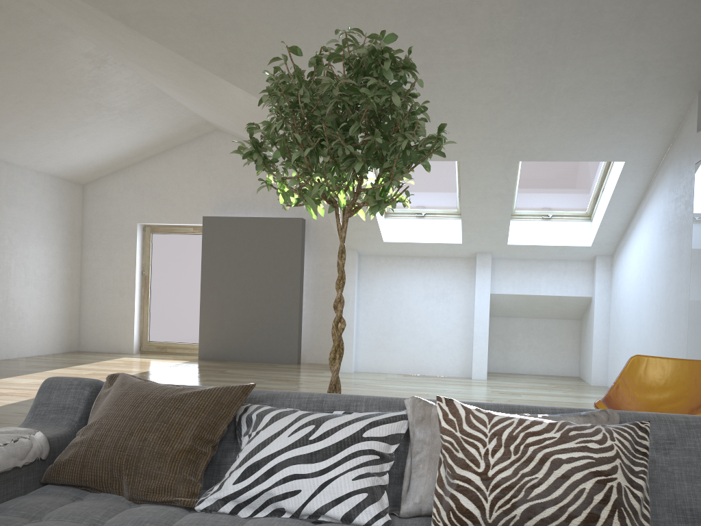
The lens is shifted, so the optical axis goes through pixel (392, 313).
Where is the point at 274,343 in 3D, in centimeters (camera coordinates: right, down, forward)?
(-181, 46, 935)

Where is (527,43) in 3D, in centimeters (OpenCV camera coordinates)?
(106, -211, 476)

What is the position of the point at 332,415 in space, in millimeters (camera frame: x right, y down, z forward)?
(-177, 300, 1786)

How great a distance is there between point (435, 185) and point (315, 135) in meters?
5.39

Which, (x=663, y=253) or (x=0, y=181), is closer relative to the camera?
(x=663, y=253)

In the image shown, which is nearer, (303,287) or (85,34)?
(85,34)

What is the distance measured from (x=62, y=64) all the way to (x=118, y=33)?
186 centimetres

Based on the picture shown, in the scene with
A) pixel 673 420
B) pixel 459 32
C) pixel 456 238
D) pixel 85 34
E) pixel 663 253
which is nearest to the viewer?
pixel 673 420

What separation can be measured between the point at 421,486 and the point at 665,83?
4.67 m

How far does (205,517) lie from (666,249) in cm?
533

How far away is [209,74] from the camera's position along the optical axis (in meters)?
5.47

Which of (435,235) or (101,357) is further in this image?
(101,357)

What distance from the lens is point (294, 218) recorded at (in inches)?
366

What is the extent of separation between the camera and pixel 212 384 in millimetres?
6849

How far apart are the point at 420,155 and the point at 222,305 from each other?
302 inches

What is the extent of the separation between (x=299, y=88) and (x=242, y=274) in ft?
24.5

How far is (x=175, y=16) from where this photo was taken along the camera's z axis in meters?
4.80

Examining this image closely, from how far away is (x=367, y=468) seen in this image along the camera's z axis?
5.40 feet

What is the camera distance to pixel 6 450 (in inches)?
66.3

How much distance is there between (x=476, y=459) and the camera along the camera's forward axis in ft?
4.92

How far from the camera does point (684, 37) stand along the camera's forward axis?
457cm

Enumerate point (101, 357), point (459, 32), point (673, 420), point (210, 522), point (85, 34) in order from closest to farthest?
point (210, 522), point (673, 420), point (459, 32), point (85, 34), point (101, 357)

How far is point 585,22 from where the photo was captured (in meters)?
4.52
